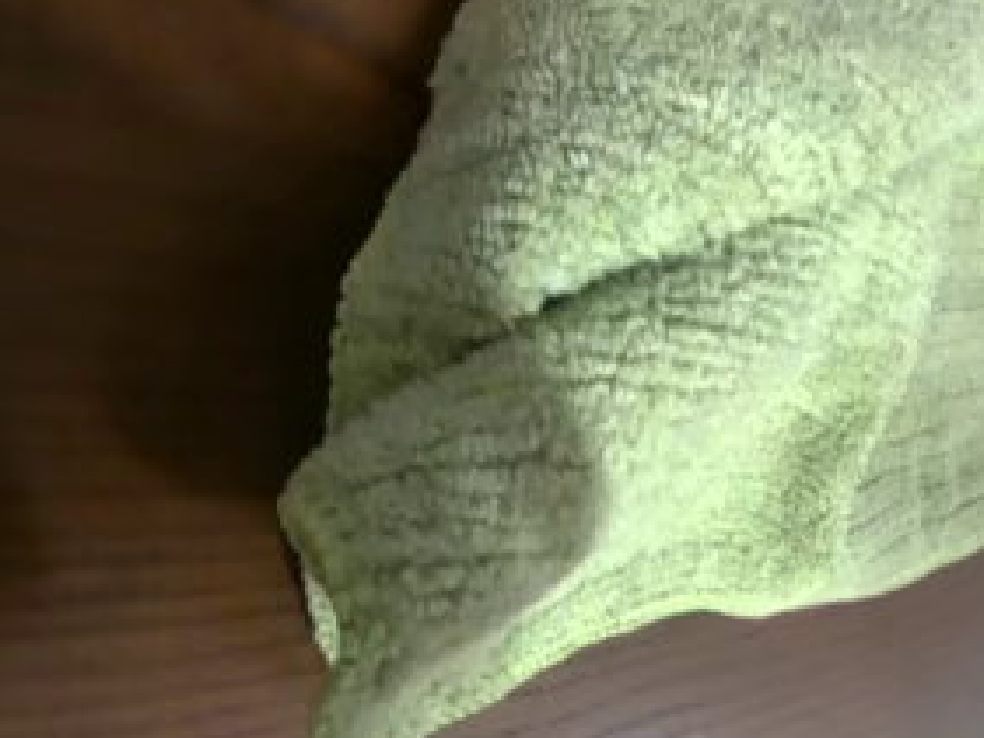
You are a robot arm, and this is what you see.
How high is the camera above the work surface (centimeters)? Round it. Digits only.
12
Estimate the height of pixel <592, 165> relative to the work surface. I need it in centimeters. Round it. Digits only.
4
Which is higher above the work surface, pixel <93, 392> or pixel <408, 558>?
pixel <408, 558>
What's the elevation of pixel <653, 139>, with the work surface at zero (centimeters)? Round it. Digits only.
4
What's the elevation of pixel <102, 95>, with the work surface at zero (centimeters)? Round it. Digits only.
0
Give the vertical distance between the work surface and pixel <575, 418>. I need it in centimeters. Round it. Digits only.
4
